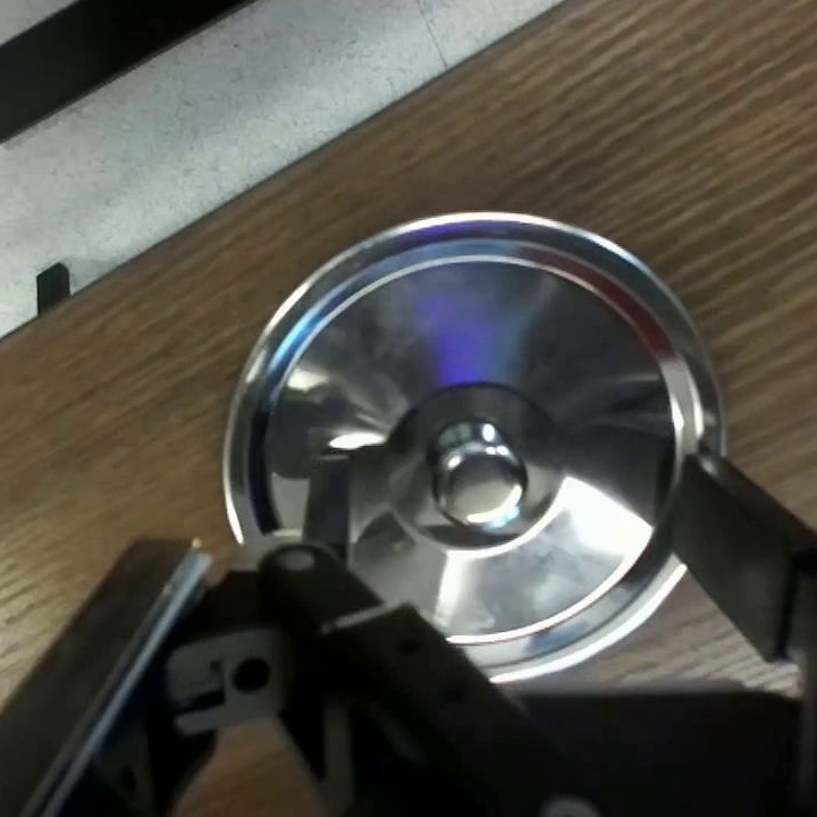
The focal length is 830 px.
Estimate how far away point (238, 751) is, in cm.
19.6
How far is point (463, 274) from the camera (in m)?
0.158
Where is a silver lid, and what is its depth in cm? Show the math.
Pixel: (481, 350)
Edges: (276, 314), (657, 516)
Size in pixels = √((657 - 276)² + (516 - 314)²) = 431 px
True size ≈ 8.7 cm
Distance from the camera = focal length × true size / size in pixels = 830 × 8.7 / 431 = 16.8 cm
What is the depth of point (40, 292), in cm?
84.0
